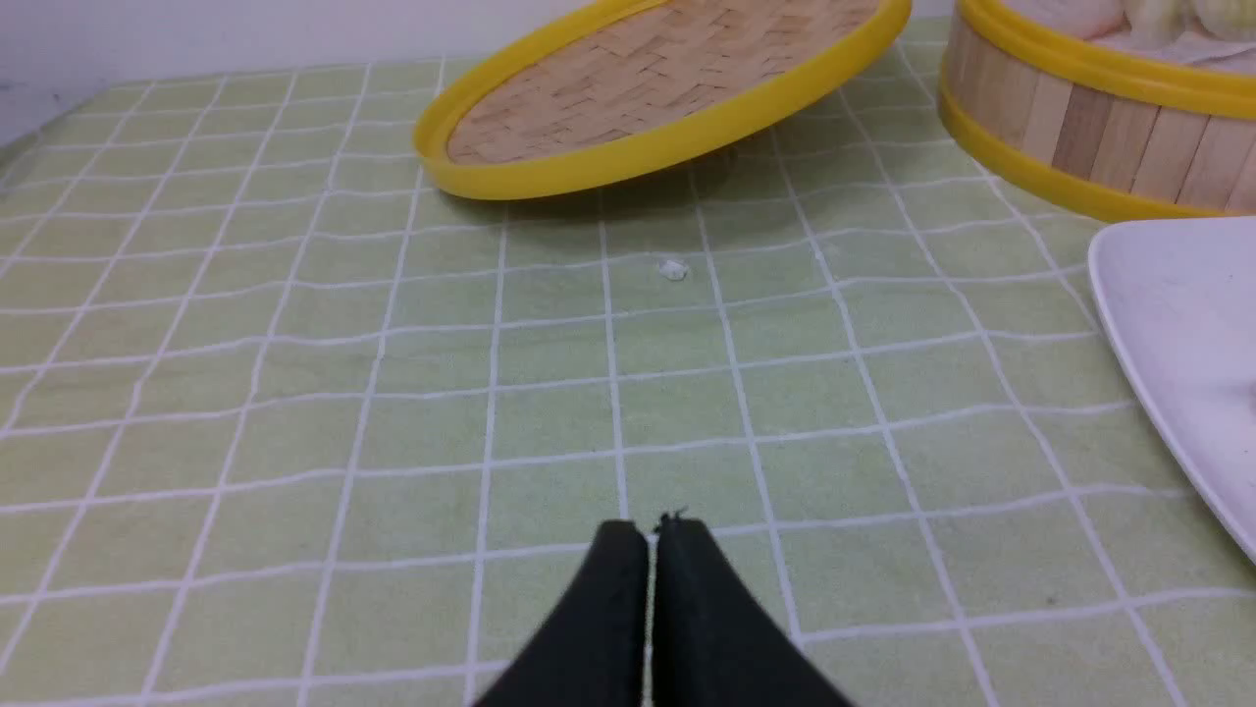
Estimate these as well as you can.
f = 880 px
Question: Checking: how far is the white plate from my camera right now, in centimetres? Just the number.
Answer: 34.4

